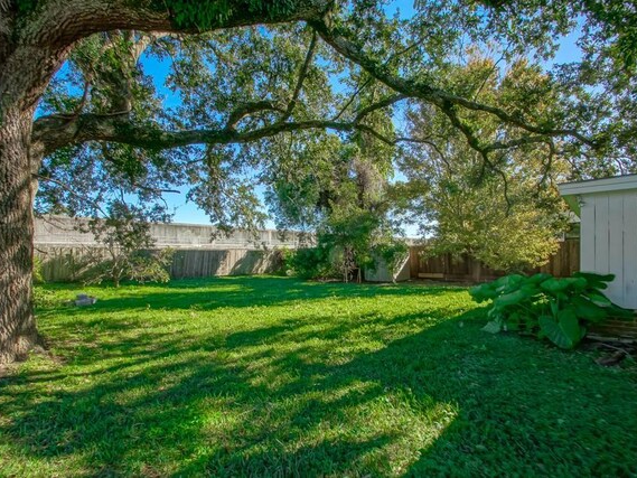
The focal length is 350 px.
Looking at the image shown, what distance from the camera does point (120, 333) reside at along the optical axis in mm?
4939

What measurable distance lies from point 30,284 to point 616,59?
8016 mm

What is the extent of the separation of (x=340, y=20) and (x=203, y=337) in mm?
4826

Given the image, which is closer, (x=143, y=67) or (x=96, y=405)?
(x=96, y=405)

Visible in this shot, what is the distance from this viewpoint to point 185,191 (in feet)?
21.7

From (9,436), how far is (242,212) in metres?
5.40

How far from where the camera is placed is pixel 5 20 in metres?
3.26

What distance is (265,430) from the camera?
7.10 ft

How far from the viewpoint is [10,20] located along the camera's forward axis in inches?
129

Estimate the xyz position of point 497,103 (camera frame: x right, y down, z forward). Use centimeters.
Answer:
(302, -228, 584)

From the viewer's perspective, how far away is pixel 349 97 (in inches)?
261

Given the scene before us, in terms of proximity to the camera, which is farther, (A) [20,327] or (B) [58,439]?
(A) [20,327]

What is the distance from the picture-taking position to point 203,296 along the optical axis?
874cm

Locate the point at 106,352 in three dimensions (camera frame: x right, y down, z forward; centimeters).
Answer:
(-239, 128, 400)

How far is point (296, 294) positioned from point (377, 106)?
16.8 ft

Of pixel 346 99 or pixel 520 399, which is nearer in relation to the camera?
pixel 520 399

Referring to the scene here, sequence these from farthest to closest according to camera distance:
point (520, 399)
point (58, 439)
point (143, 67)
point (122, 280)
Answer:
point (122, 280) → point (143, 67) → point (520, 399) → point (58, 439)

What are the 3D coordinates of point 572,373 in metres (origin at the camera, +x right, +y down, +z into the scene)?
(2.28, 1.20, 3.09)

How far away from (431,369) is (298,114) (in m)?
4.92

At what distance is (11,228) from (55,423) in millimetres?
2164

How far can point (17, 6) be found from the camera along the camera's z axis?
329 cm

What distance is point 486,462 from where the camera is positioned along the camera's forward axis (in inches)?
72.5

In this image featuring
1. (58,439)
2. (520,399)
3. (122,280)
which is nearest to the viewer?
(58,439)
